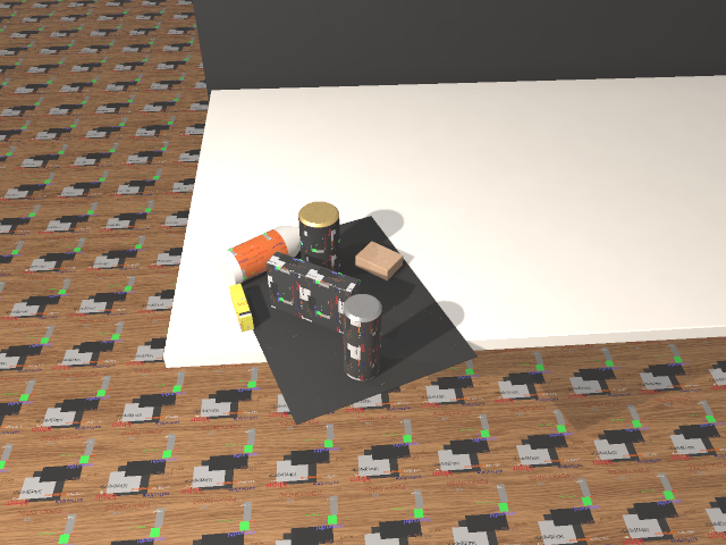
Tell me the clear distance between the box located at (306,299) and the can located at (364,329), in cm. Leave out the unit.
3.7
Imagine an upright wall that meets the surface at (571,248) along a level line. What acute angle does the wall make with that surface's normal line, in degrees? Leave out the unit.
0
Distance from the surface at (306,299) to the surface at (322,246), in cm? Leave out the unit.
9.8
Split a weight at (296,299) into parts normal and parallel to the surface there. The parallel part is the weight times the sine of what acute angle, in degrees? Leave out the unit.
90
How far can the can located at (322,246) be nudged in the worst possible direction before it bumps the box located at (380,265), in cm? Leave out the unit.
2.7
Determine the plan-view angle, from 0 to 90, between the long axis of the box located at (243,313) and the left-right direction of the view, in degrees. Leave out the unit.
69
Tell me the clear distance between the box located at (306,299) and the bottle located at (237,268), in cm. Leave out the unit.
4.9
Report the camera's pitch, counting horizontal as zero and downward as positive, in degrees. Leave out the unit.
43
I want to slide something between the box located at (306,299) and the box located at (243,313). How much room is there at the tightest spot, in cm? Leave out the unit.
3.8
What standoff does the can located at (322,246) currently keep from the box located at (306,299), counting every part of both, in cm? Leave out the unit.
5.5
